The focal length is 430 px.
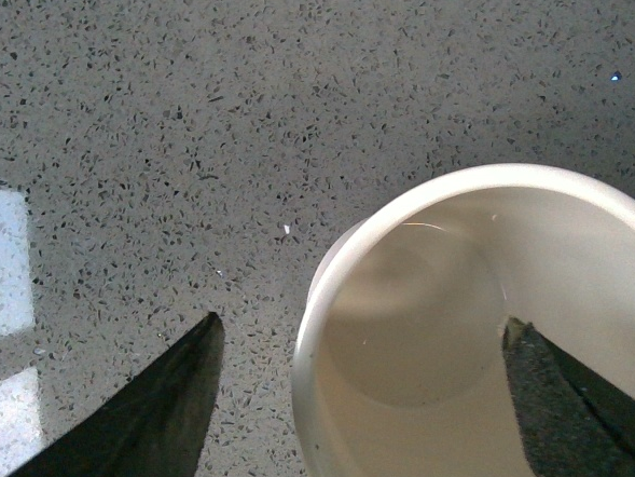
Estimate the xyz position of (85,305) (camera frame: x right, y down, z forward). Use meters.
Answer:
(-0.089, 0.026, 0.165)

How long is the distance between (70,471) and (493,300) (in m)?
0.153

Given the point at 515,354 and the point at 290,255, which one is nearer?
the point at 515,354

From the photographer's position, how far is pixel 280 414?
16.8 centimetres

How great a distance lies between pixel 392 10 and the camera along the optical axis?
0.172 m

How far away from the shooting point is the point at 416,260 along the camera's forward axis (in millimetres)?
169

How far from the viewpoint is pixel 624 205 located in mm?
87

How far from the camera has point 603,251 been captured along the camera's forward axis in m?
0.103

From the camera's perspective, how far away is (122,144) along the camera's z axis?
0.167 metres

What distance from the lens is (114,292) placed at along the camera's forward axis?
0.166 meters

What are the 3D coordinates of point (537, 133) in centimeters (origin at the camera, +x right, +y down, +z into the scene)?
(9.0, -4.3, 17.4)

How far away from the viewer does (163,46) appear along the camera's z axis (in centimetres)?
16.8

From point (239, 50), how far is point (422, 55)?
0.073 m

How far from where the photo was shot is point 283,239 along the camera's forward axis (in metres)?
0.168

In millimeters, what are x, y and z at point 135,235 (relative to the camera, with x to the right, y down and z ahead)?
(-70, -1, 166)

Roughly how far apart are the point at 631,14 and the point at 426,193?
0.166 m

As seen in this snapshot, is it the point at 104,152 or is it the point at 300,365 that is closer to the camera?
the point at 300,365

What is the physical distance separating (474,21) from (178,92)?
0.123 m

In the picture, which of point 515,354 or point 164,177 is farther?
point 164,177

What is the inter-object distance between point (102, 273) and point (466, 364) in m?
0.147

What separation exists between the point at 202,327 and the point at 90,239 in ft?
0.322
